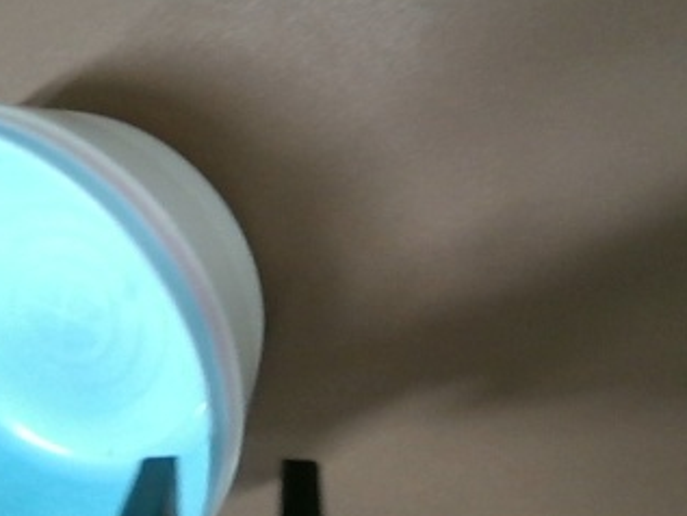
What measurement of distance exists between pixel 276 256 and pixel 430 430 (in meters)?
0.06

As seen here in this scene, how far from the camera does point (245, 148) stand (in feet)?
0.67

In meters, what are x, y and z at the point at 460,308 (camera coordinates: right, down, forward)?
(0.027, 0.012, 0.203)

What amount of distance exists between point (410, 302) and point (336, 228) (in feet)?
0.08

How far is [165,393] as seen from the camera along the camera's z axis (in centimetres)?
21.5

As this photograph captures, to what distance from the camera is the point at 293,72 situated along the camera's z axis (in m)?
0.19

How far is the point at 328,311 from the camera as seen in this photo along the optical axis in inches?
8.33

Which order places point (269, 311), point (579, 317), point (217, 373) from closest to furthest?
point (217, 373)
point (579, 317)
point (269, 311)

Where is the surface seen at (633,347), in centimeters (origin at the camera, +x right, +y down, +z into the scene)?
(6.5, 2.0, 19.5)

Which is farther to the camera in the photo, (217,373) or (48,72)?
(48,72)

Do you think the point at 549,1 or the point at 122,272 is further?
the point at 122,272

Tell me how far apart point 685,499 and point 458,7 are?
4.91 inches

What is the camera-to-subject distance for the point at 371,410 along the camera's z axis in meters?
0.22

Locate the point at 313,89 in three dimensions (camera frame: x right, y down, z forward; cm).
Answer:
(-0.7, -3.9, 19.4)

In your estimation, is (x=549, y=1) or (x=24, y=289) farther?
(x=24, y=289)

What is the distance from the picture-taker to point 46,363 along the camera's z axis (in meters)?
0.22

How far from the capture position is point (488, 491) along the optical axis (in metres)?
0.22

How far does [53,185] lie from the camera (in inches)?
7.96

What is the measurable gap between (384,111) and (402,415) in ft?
0.25

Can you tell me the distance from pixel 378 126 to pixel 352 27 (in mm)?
23

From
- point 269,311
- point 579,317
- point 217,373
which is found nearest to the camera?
point 217,373

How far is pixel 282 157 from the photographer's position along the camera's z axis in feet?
0.66

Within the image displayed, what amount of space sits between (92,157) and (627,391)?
0.427 feet
